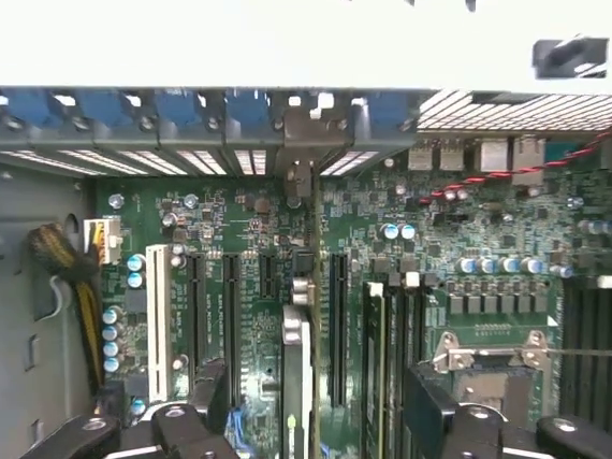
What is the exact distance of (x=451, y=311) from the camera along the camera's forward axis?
250mm

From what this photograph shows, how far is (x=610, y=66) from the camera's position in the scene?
102 mm

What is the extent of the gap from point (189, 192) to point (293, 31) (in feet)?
0.523

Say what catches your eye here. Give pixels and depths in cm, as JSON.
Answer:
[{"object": "motherboard", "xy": [399, 211], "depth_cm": 25.0}]

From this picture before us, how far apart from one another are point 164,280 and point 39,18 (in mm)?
159

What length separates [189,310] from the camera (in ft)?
0.779

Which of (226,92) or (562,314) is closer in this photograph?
(226,92)

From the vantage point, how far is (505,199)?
0.839 feet

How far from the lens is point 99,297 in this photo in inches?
9.06

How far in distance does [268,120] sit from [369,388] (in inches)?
7.06

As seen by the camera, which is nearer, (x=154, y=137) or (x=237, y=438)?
(x=154, y=137)

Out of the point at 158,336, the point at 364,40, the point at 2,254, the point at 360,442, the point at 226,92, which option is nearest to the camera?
the point at 364,40

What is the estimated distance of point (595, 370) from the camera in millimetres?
263

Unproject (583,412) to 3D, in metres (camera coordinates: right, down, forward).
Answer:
(0.172, 0.113, 0.262)

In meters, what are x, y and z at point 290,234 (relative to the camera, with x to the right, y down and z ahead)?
(-0.009, 0.003, 0.244)

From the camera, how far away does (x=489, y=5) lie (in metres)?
0.272

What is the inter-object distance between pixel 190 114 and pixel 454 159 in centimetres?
16.2

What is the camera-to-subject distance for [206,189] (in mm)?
239
